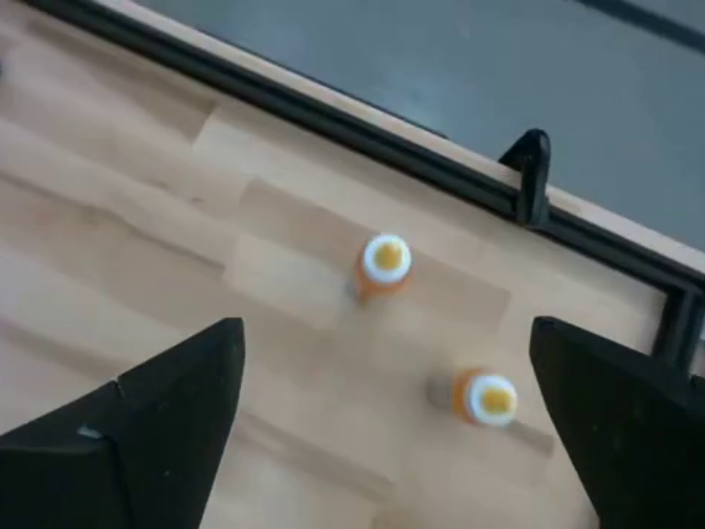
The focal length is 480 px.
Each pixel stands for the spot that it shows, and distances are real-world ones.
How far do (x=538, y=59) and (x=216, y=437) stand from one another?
4.856 feet

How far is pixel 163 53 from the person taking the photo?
0.394 m

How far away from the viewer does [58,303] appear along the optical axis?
13.86 inches

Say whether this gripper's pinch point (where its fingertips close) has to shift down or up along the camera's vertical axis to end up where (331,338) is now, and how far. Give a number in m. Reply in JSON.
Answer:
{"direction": "down", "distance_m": 0.037}

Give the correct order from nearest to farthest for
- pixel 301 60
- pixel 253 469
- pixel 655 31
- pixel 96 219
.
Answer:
pixel 253 469 < pixel 96 219 < pixel 301 60 < pixel 655 31

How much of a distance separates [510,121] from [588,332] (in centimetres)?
129.6

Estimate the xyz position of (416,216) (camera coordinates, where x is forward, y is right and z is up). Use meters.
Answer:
(0.382, 0.051, 0.038)

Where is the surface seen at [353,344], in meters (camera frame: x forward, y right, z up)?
(0.358, 0.001, -0.060)

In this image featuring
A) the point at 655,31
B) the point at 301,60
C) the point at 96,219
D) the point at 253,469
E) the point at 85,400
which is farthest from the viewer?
the point at 655,31

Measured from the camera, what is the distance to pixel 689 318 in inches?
14.30

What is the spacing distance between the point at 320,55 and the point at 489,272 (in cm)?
107.6

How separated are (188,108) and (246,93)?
0.048m

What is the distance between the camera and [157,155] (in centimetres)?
38.0

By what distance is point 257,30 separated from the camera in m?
1.245

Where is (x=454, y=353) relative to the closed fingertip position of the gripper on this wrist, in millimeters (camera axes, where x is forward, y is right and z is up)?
(252, 66, -49)

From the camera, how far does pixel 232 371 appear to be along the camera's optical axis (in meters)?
0.095

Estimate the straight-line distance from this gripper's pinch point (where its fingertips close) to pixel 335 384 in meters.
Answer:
0.254

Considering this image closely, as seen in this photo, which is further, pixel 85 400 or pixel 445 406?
pixel 445 406

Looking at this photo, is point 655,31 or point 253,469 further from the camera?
point 655,31

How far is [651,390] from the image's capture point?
0.243 feet

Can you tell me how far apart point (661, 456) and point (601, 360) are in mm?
18

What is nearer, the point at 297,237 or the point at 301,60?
the point at 297,237

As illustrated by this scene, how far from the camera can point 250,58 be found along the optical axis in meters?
0.399

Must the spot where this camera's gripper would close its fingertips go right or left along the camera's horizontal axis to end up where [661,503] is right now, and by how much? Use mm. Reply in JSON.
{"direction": "right", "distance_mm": 36}

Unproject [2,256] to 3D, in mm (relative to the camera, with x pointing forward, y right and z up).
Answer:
(357, -263, 6)

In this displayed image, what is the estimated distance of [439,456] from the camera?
0.346 metres

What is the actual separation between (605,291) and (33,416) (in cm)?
43.7
